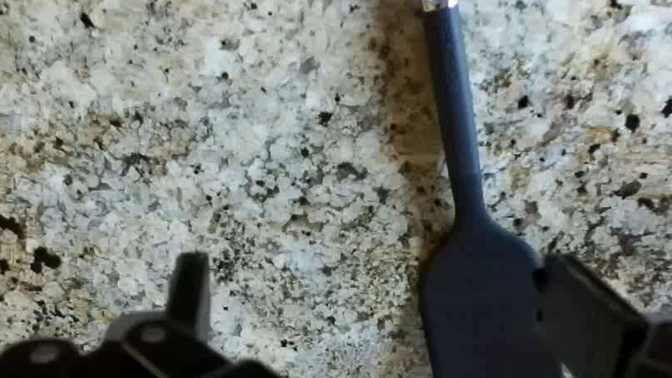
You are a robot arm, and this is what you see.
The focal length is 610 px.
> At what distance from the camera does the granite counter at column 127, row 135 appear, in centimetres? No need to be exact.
~42 centimetres.
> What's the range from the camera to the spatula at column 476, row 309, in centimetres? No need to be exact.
~47 centimetres.
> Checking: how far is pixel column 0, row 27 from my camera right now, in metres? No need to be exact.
~0.39 metres.
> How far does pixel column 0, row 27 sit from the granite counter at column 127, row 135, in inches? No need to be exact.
~4 inches.
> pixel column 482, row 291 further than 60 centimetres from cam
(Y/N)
N.
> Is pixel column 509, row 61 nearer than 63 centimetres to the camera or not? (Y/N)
Y.
